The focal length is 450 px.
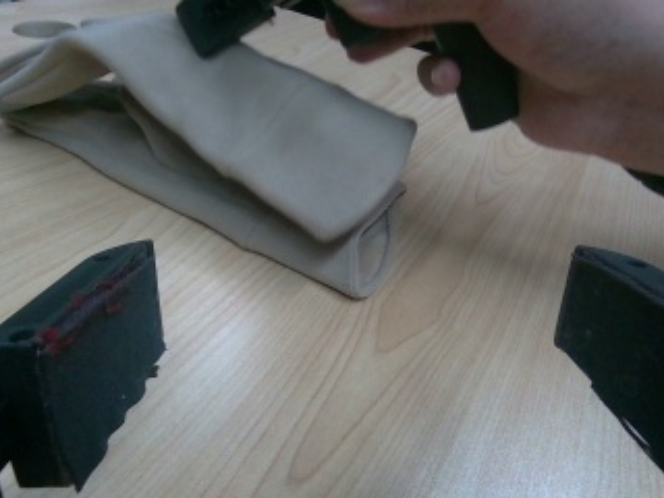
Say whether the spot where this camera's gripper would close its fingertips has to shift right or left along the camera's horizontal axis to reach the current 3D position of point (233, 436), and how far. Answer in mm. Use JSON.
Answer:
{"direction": "left", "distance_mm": 37}

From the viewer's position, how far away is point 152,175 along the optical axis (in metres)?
0.227

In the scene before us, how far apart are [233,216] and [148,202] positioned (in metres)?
0.045

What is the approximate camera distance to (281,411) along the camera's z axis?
0.479 ft

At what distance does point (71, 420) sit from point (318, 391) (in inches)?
3.88

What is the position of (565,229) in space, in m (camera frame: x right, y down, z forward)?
(0.131, -0.011, 0.256)

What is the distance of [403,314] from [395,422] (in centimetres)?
4.9

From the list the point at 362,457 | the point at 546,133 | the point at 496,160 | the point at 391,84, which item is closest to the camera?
the point at 362,457

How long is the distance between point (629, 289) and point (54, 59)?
9.55 inches

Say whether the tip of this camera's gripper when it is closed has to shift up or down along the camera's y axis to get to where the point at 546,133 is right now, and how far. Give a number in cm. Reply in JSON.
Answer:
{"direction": "up", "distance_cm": 5.2}

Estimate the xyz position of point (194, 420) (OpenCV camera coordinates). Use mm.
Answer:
(-43, 54, 139)

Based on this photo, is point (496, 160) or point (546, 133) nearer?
point (546, 133)

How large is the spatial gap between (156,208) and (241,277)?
6.3 cm

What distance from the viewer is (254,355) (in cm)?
16.1

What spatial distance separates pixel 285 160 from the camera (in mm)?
196

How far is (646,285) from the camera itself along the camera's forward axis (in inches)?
2.99

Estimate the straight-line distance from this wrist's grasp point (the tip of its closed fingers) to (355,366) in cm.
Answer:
6.3

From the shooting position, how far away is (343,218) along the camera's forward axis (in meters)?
0.187

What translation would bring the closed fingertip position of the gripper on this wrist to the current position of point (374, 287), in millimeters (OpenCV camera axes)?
(12, 10, 84)

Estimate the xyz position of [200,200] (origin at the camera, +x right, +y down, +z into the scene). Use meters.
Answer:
(-0.065, -0.024, 0.218)

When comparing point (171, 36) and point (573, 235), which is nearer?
point (171, 36)

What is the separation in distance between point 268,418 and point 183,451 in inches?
1.07

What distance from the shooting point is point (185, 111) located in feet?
0.656

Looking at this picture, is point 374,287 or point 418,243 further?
point 418,243

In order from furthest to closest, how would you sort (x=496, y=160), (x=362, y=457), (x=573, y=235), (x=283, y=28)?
(x=283, y=28) > (x=496, y=160) > (x=573, y=235) > (x=362, y=457)

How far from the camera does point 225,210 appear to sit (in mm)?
214

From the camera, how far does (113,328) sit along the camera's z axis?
0.244 ft
